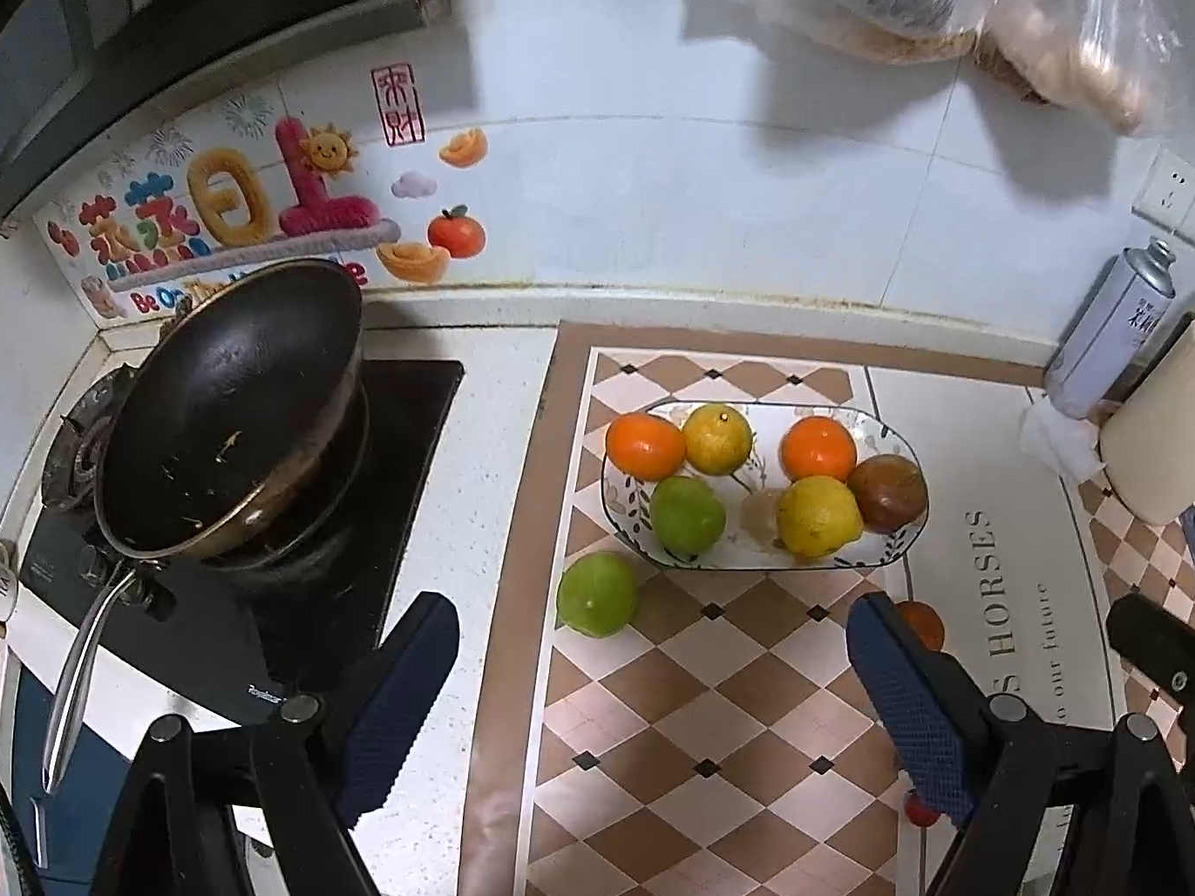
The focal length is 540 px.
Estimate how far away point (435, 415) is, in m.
0.494
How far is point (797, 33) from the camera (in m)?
0.308
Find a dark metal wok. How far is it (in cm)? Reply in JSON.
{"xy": [228, 413], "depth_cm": 41.5}
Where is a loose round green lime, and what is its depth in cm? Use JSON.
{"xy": [599, 593], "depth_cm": 35.1}
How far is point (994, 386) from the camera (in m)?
0.533
